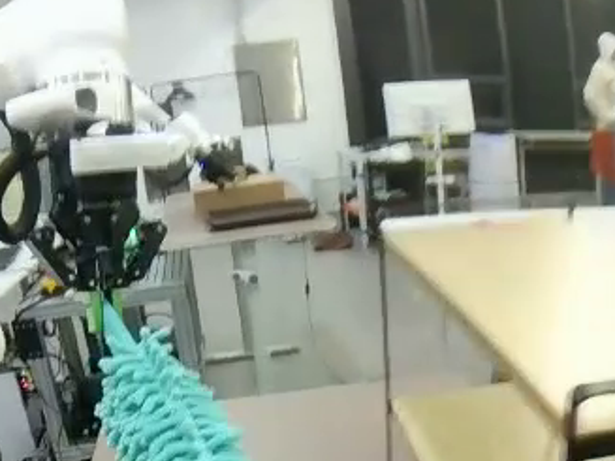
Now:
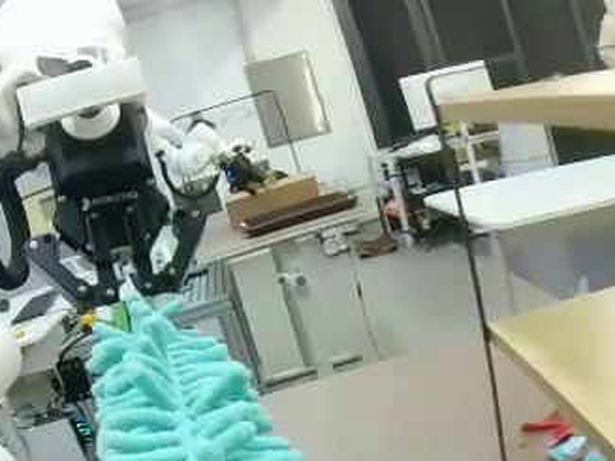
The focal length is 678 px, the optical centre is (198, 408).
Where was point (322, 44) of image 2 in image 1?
[314, 36]
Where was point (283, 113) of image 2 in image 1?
[263, 96]
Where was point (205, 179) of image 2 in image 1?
[179, 169]
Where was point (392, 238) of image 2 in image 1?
[349, 234]
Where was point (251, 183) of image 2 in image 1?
[221, 177]
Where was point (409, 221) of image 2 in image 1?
[367, 221]
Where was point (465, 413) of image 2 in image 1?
[371, 451]
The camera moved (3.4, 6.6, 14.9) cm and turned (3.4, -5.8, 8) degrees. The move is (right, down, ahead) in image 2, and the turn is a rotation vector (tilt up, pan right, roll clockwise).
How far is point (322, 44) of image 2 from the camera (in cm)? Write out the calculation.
Same point in image 1: (314, 36)
Lens distortion: too large to triangulate
Depth ≈ 598.1 cm
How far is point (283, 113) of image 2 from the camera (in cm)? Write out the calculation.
Same point in image 1: (263, 96)
Lens distortion: too large to triangulate
Depth ≈ 617.2 cm
